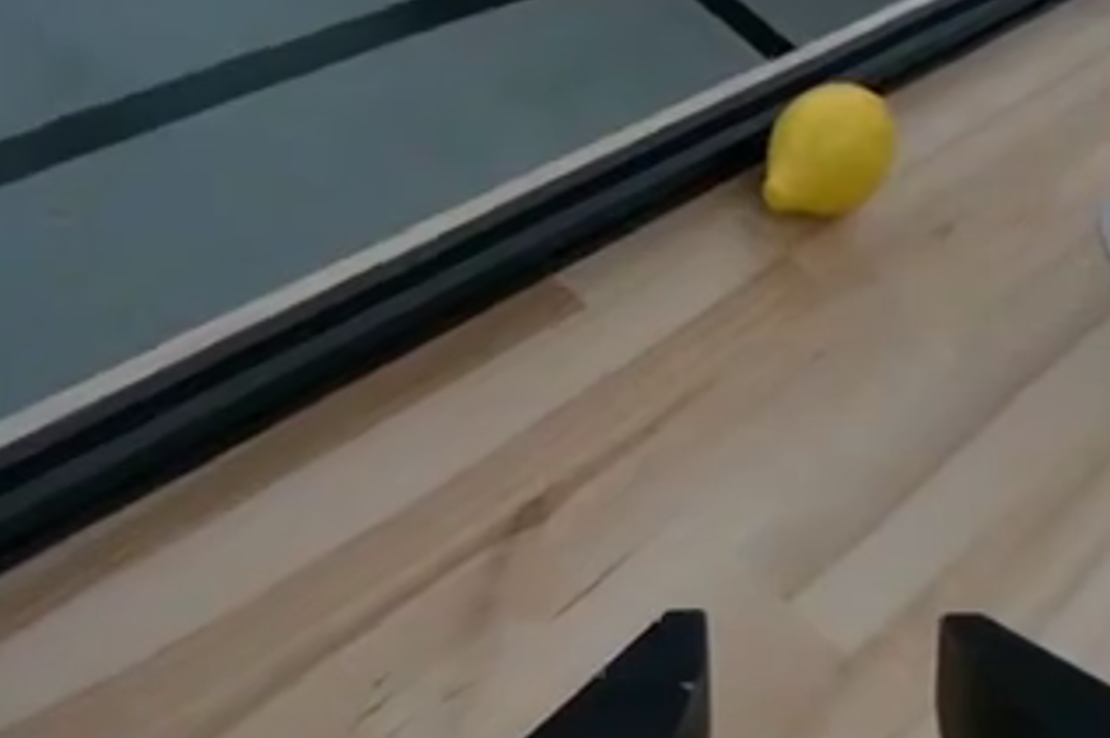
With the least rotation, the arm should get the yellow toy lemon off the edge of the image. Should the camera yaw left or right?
left
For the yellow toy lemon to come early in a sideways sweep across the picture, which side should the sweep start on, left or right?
right
